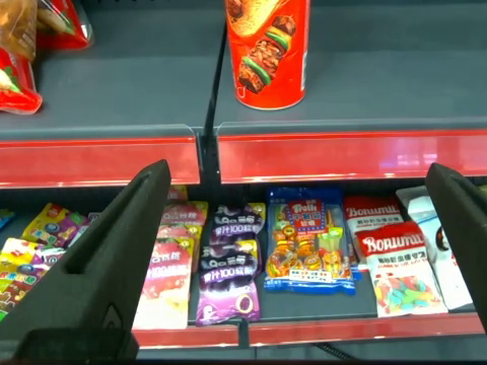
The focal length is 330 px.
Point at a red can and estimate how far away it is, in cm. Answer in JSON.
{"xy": [268, 23], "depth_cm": 24.0}
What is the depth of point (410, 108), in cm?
29.0
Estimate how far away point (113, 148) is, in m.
0.271
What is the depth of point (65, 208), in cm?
71.8
